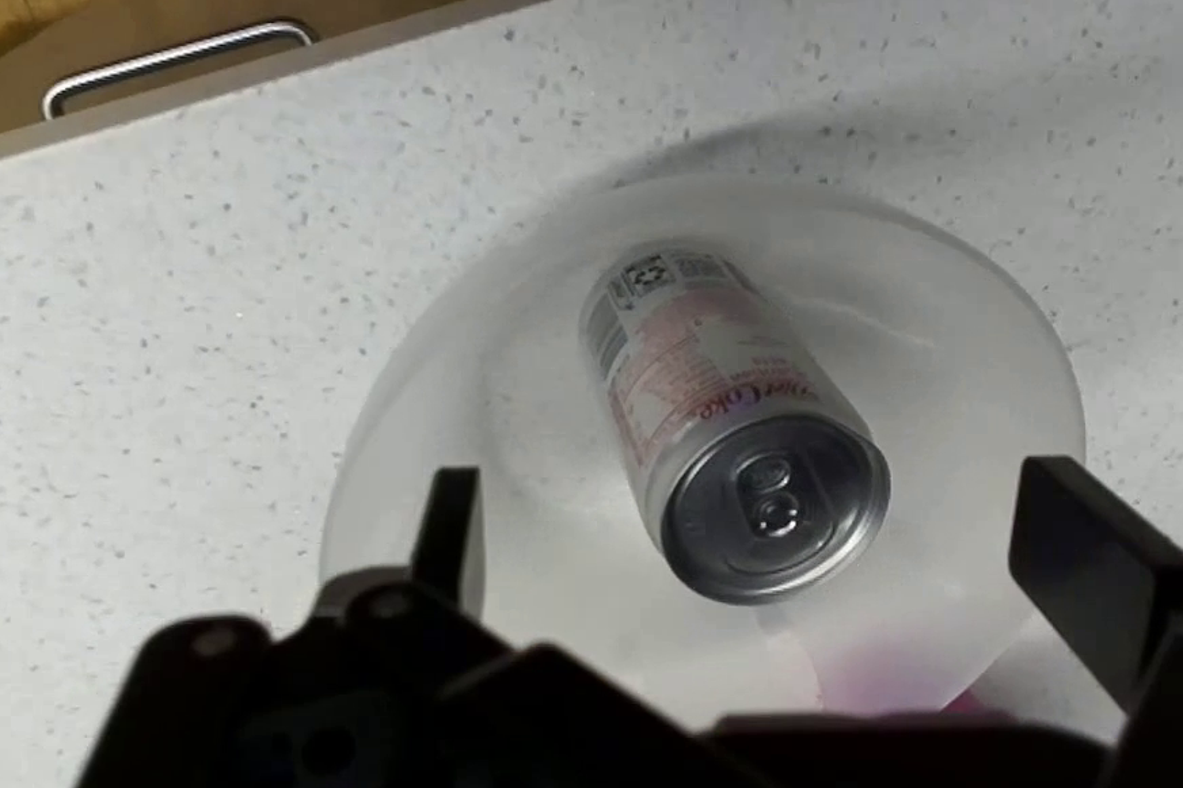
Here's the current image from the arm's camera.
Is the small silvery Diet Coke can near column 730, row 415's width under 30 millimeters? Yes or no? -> No
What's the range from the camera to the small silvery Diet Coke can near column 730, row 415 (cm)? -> Close to 21 centimeters.
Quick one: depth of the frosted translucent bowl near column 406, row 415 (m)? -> Approximately 0.23 meters.
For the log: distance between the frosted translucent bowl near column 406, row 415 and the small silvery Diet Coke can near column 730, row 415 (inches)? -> Roughly 3 inches.
